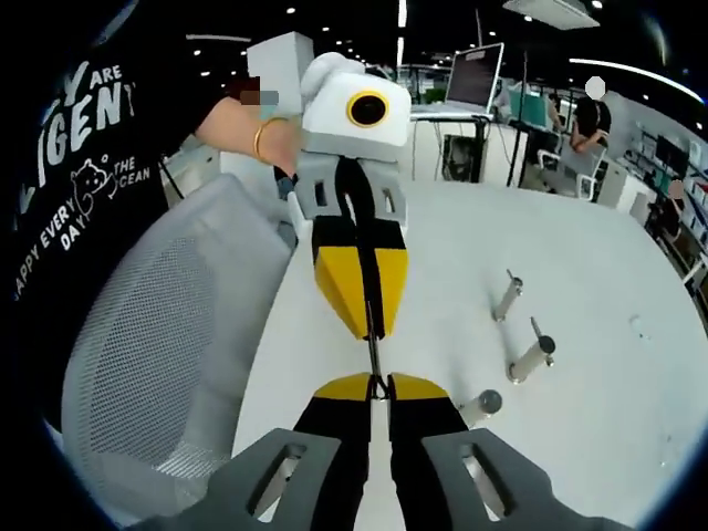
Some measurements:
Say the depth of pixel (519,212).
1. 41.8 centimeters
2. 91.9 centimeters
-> 1
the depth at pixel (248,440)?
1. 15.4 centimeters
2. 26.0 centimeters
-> 1
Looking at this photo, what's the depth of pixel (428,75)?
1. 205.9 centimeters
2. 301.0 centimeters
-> 2
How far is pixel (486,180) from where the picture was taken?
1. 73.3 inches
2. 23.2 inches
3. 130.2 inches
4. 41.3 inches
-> 1
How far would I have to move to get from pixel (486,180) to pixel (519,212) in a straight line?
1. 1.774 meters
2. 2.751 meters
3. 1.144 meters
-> 1
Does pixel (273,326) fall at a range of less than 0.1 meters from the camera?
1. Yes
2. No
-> 2
